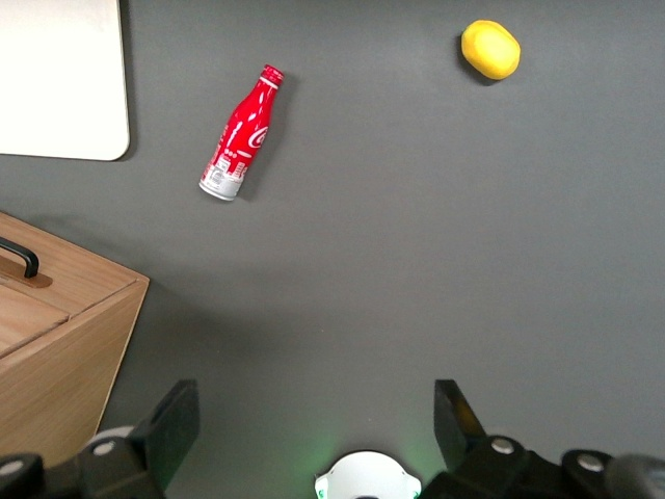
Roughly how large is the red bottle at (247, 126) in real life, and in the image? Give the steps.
Physical size ≈ 18.7 cm
Edges: (214, 194), (276, 69)
Size in the image = √((276 − 214)² + (194 − 69)²) = 140 px
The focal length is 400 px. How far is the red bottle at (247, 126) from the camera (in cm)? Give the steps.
Depth = focal length × physical size ÷ size in the image = 400 × 18.7 ÷ 140 = 53.4 cm
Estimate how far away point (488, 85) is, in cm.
53.9
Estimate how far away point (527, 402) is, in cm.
66.0
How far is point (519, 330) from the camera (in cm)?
62.7
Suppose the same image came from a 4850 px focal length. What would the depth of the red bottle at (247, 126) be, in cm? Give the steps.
Depth = focal length × physical size ÷ size in the image = 4850 × 18.7 ÷ 140 = 647.8 cm
